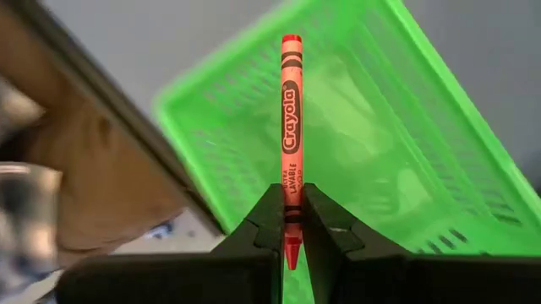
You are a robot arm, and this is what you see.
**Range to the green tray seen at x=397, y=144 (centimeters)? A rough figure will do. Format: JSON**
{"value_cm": 17}

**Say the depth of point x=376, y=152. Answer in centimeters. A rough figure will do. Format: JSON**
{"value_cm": 17}

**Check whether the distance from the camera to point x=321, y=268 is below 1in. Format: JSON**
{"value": false}

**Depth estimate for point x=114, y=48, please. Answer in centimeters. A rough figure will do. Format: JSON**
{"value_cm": 20}

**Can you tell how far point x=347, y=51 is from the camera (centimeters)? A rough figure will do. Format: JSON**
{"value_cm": 17}

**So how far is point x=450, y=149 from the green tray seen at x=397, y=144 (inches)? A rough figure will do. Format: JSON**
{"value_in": 1}

